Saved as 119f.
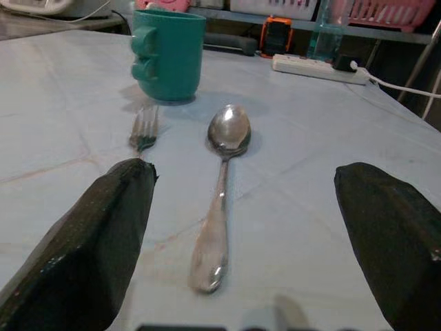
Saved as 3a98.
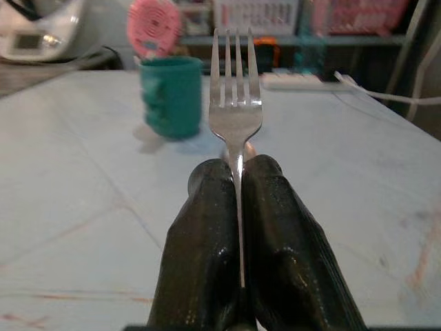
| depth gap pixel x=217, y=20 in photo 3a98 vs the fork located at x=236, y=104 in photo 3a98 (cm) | 61.7 |
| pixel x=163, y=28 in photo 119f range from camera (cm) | 27.6 |
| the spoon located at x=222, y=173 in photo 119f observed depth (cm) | 21.8 |
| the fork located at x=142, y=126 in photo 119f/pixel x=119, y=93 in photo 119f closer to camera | fork located at x=142, y=126 in photo 119f |
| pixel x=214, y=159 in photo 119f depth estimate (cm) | 23.5 |
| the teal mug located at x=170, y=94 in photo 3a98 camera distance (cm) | 32.3 |
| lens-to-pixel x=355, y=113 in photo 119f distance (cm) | 38.9 |
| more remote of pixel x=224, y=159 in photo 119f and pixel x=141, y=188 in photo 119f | pixel x=224, y=159 in photo 119f |
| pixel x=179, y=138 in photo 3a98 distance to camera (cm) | 37.1 |
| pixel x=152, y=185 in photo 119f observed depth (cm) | 10.0 |
